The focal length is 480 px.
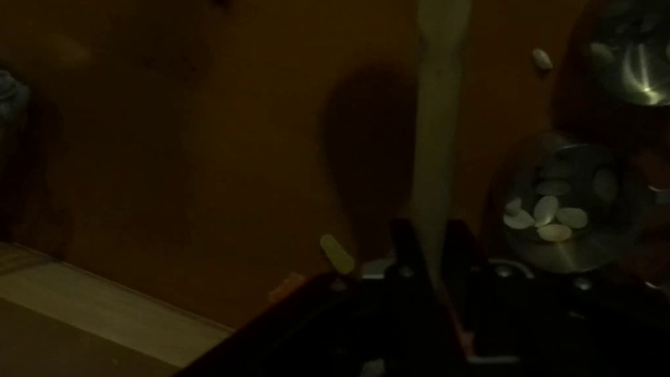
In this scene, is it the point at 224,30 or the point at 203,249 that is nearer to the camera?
the point at 224,30

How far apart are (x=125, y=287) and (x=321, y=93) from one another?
190 millimetres

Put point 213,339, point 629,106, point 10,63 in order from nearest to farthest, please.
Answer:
point 629,106 → point 10,63 → point 213,339

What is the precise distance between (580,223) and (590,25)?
0.349 ft

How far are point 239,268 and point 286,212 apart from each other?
0.05m

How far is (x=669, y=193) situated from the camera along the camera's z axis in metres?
0.23

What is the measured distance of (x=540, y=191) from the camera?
26.2 cm

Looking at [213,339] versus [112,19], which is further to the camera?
[213,339]

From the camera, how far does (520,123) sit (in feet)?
0.83

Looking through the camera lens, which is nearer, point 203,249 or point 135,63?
point 135,63

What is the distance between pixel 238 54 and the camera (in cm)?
25.8

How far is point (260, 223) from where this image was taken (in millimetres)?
296

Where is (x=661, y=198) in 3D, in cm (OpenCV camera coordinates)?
(15.8, 0.5, 22.8)

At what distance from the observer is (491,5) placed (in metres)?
0.23

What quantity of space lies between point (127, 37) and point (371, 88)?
0.443 feet

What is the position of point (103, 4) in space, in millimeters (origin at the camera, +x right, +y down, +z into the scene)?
(-122, -97, 257)

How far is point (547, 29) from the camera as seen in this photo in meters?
0.23

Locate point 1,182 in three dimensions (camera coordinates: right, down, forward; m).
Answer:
(-0.210, -0.004, 0.307)

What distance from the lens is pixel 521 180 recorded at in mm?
259

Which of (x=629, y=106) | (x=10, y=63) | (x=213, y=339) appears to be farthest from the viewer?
(x=213, y=339)

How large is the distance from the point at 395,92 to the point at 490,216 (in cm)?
9.1

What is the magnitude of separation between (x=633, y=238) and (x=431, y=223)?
152 millimetres

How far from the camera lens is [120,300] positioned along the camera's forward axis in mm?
316
